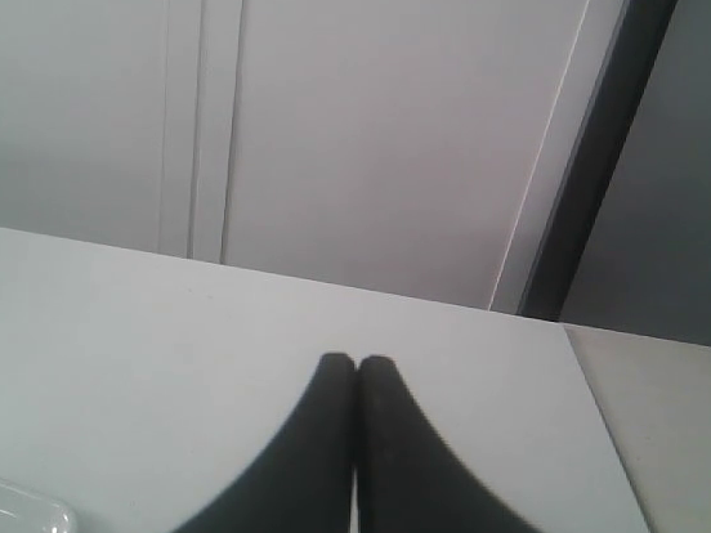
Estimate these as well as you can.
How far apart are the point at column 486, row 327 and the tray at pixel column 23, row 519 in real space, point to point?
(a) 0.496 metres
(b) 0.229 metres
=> a
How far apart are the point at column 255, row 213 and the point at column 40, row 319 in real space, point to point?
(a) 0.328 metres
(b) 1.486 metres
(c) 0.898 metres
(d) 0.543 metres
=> d
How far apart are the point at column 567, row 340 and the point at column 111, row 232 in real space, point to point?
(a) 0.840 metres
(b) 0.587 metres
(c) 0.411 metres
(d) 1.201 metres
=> a
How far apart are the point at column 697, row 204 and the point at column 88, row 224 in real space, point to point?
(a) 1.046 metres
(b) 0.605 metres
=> a
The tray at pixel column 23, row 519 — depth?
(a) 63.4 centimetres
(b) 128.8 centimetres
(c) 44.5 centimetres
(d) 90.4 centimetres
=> c
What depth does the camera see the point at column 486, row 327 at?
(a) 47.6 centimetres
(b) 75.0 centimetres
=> b
